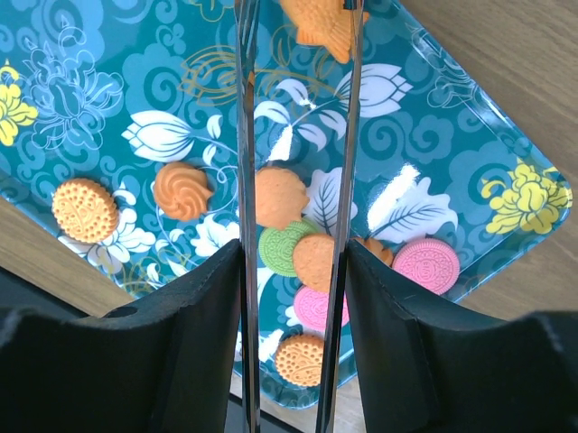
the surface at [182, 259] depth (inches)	10.6
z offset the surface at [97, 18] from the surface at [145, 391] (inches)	6.1
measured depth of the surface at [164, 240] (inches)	10.4
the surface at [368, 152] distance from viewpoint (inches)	8.8
